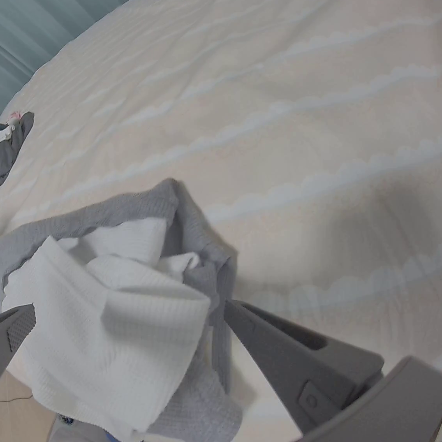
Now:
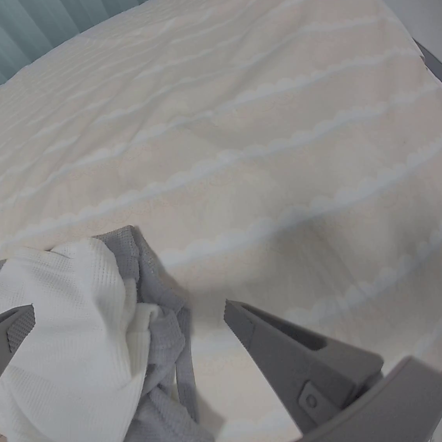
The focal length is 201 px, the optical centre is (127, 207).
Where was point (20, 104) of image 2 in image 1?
[67, 76]
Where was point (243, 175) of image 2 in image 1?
[298, 127]
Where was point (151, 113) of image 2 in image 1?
[198, 69]
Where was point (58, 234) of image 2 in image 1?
[104, 190]
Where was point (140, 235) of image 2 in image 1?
[184, 189]
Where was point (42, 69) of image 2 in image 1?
[87, 42]
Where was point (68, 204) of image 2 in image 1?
[114, 162]
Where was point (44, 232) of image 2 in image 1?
[90, 190]
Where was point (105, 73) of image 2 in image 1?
[150, 37]
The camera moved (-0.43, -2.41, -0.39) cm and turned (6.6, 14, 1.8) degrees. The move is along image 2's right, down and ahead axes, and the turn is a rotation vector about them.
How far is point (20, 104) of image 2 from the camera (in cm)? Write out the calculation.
In image 1: (67, 76)
Lens distortion: too large to triangulate
Estimated depth: about 59.8 cm
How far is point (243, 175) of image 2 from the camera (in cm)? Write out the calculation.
In image 1: (298, 127)
Lens distortion: too large to triangulate
Estimated depth: about 17.4 cm
